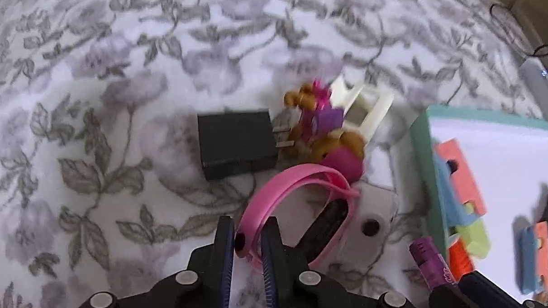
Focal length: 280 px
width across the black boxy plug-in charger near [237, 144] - 50 millimetres
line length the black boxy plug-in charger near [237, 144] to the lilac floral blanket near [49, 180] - 172 millimetres
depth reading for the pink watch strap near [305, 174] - 126 millimetres
